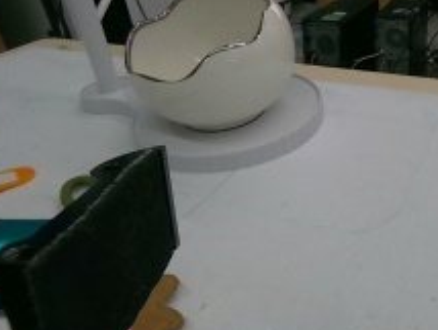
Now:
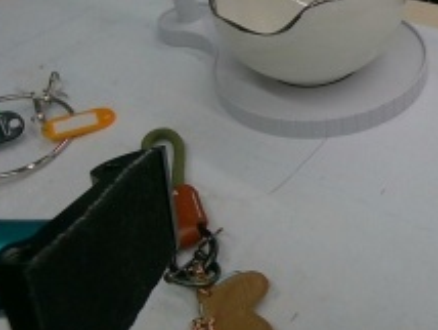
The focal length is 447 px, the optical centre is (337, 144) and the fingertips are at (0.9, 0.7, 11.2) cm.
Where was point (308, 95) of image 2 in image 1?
[217, 137]
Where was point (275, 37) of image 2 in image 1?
[181, 84]
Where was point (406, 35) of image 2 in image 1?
[304, 87]
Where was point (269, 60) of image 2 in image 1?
[179, 107]
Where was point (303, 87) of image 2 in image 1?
[213, 131]
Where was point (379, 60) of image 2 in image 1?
[279, 105]
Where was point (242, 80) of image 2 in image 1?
[158, 132]
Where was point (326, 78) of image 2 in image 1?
[231, 121]
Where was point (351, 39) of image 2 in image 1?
[248, 83]
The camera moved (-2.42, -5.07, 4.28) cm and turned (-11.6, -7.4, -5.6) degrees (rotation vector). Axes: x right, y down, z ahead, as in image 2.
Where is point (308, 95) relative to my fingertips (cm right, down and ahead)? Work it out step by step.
Match in image 1: (217, 137)
Lens distortion: small
With the camera's turn undone = (217, 137) rotated by (11.6, 7.4, 5.6) degrees = (281, 37)
Parallax in y = 37 - 95 = -58 px
Pixels from centre = 37 - 144 = -107 px
Depth = (focal length × move down - pixels from centre × move ahead) / parallax = (447 × (-5.07) - (-107) × 4.28) / (-58) = (-2266.29 - (-457.96)) / (-58) = -1808.33 / (-58) = 31.2 cm
Right of the camera = (x - centre x) × depth / focal length = (308 - 337) × 31.2 / 447 = -2.0 cm
Down from the camera = (y - centre y) × depth / focal length = (95 - 144) × 31.2 / 447 = -3.4 cm
Offset = (right, down, depth) - fingertips = (-2.0, -3.4, 31.2) - (0.9, 0.7, 11.2) = (-2.9, -4.1, 20.0) cm
Between the fingers? no
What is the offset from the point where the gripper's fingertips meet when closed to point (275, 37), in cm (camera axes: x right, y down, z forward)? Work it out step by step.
Match in image 1: (181, 84)
Lens distortion: small
With the camera's turn undone = (181, 84) rotated by (11.6, 7.4, 5.6) degrees = (248, -21)
Parallax in y = -21 - 37 = -58 px
Pixels from centre = -21 - 144 = -165 px
Depth = (focal length × move down - pixels from centre × move ahead) / parallax = (447 × (-5.07) - (-165) × 4.28) / (-58) = (-2266.29 - (-706.2)) / (-58) = -1560.09 / (-58) = 26.9 cm
Right of the camera = (x - centre x) × depth / focal length = (275 - 337) × 26.9 / 447 = -3.7 cm
Down from the camera = (y - centre y) × depth / focal length = (37 - 144) × 26.9 / 447 = -6.4 cm
Offset = (right, down, depth) - fingertips = (-3.7, -6.4, 26.9) - (0.9, 0.7, 11.2) = (-4.6, -7.1, 15.7) cm
Between the fingers? no
